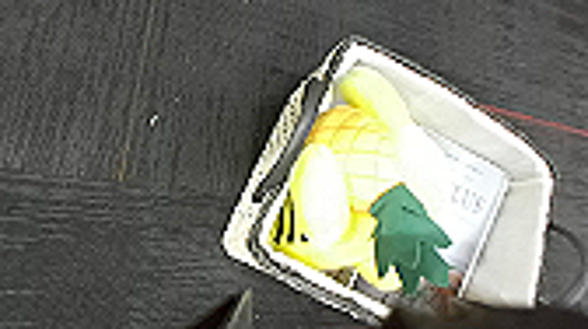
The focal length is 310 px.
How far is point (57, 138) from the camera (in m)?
0.399
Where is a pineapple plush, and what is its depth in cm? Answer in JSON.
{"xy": [355, 145], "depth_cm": 26.5}
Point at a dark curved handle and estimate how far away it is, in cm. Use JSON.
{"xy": [316, 85], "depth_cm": 30.2}
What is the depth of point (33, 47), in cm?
40.5
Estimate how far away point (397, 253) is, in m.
0.243
